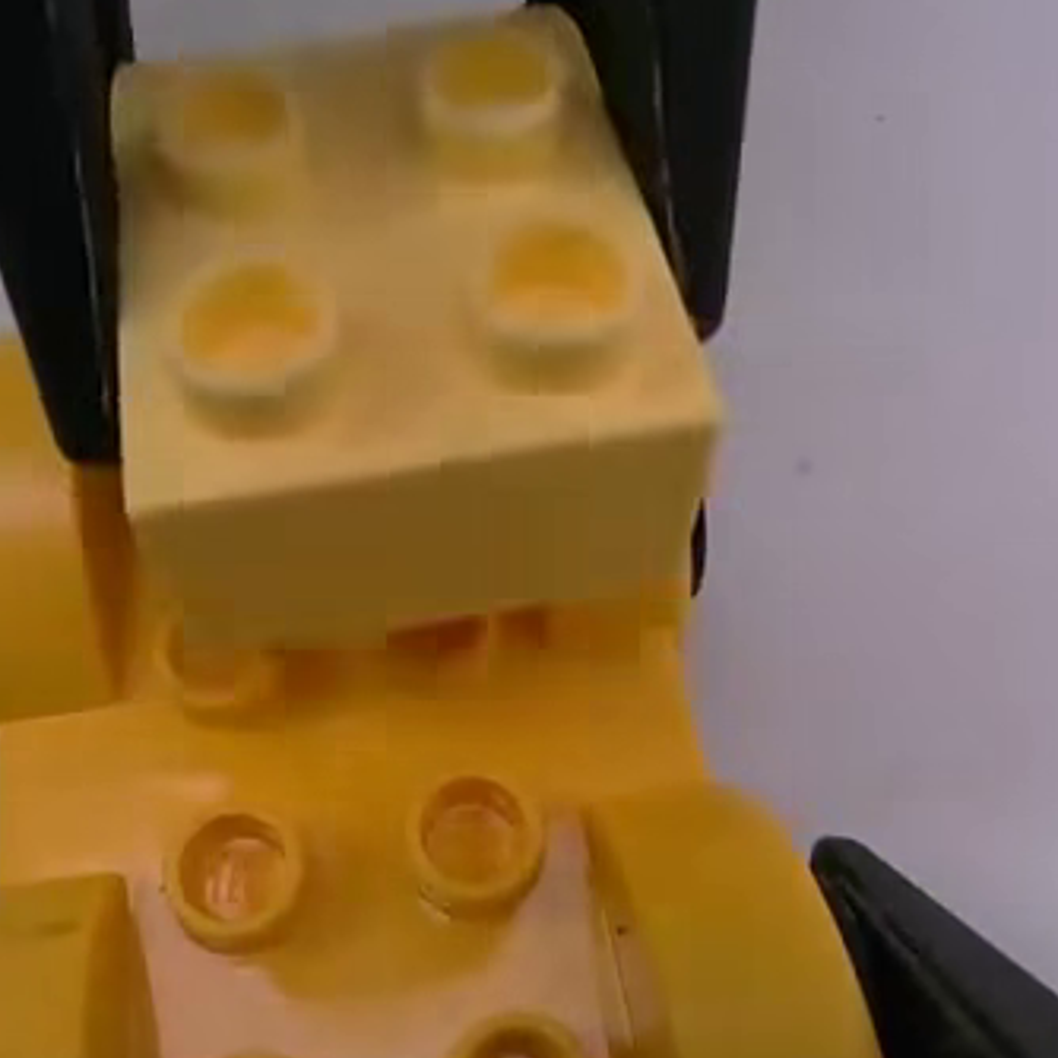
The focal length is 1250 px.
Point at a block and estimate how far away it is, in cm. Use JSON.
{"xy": [419, 397], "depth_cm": 7.1}
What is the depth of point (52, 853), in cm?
8.3
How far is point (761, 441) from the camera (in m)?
0.127
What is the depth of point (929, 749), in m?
0.110
